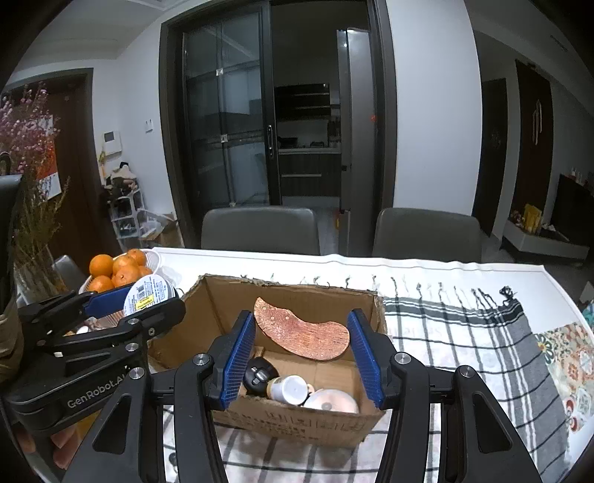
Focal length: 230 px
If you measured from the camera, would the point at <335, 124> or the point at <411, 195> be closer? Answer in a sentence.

Looking at the point at <335, 124> and the point at <411, 195>, the camera sits closer to the point at <411, 195>.

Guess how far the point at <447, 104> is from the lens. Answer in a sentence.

From the lens, the point at <447, 104> is about 897 mm away.

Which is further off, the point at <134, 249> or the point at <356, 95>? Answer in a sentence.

Between the point at <356, 95> and the point at <134, 249>, the one that lies farther from the camera is the point at <356, 95>.

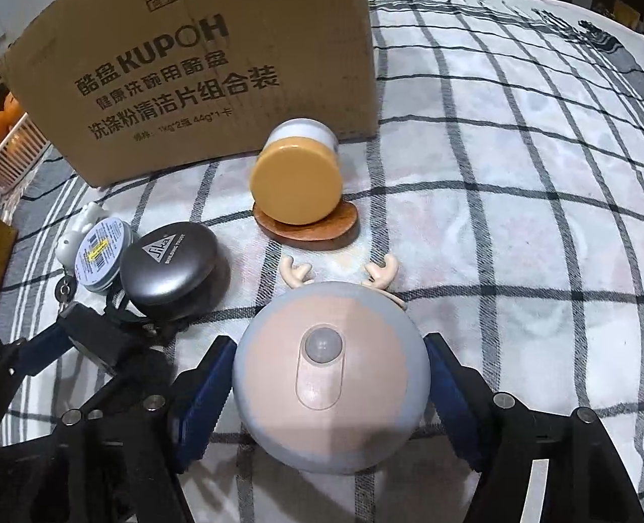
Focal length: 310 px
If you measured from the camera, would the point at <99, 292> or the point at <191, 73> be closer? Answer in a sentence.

Looking at the point at <99, 292> and the point at <191, 73>, the camera sits closer to the point at <191, 73>.

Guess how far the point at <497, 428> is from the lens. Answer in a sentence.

From the lens, the point at <497, 428> is about 62 mm away.

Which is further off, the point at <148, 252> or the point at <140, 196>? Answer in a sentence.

Between the point at <140, 196> and the point at <148, 252>, the one that lies farther from the camera is the point at <140, 196>.

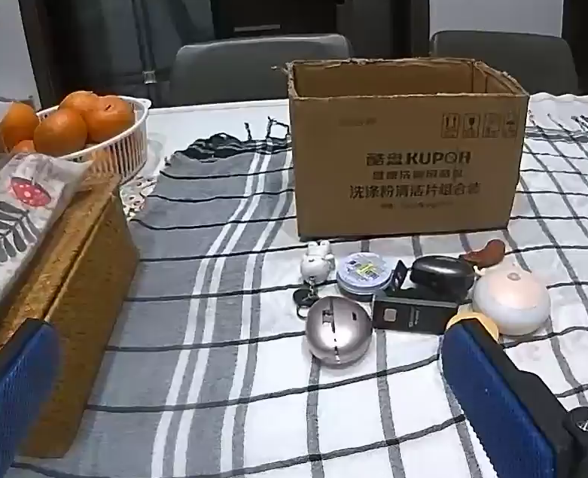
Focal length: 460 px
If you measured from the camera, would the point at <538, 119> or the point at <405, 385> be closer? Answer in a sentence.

Looking at the point at <538, 119> and the point at <405, 385>, the camera sits closer to the point at <405, 385>.

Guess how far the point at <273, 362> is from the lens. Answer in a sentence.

From the lens, the point at <273, 362> is about 347 mm away.

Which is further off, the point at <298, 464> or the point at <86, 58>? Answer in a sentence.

Between the point at <86, 58> and the point at <298, 464>, the one that lies farther from the camera is the point at <86, 58>.

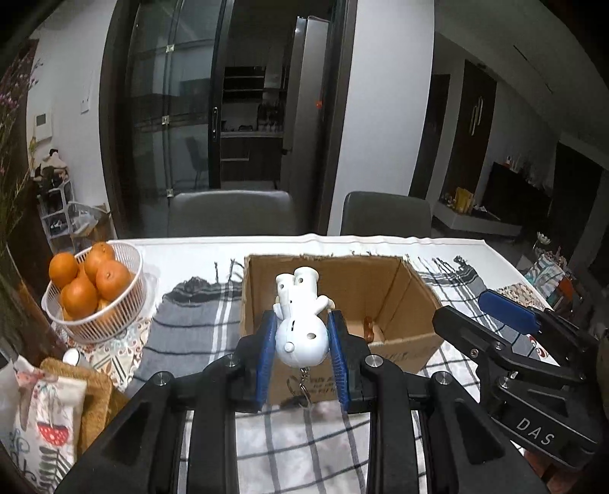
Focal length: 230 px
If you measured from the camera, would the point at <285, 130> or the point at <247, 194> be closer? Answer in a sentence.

Looking at the point at <285, 130> and the point at <247, 194>, the camera sits closer to the point at <247, 194>.

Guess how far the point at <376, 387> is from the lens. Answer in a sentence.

From the lens, the point at <376, 387> is about 68 mm away.

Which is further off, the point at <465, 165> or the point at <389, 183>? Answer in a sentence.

Between the point at <389, 183> and the point at <465, 165>, the one that lies farther from the camera is the point at <465, 165>.

